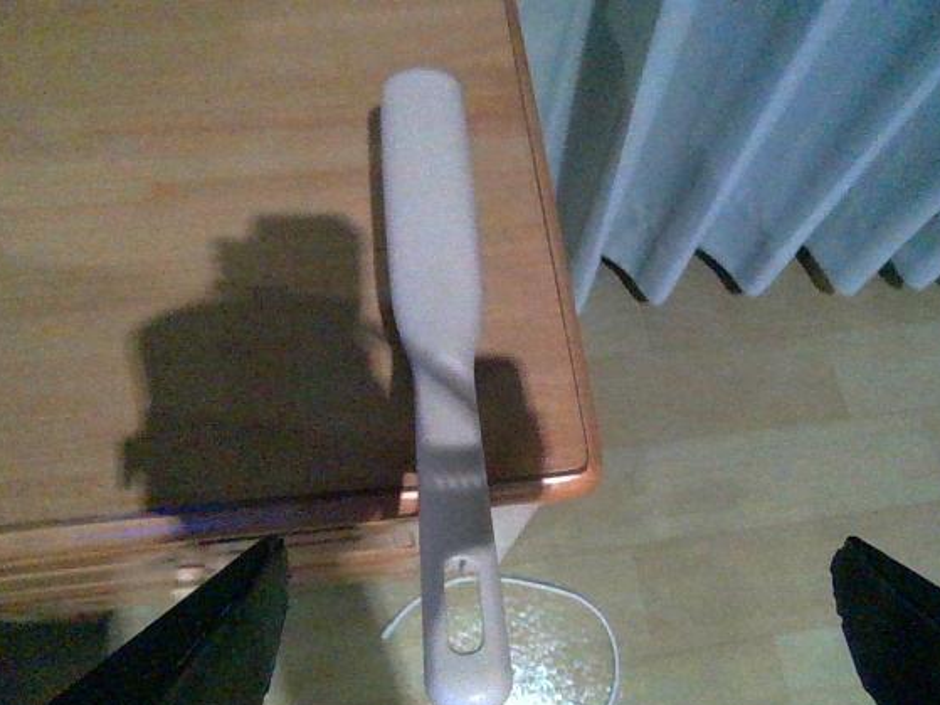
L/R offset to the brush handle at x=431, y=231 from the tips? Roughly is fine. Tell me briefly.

Roughly 4 cm to the left for the brush handle.

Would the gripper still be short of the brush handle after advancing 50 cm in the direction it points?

No.

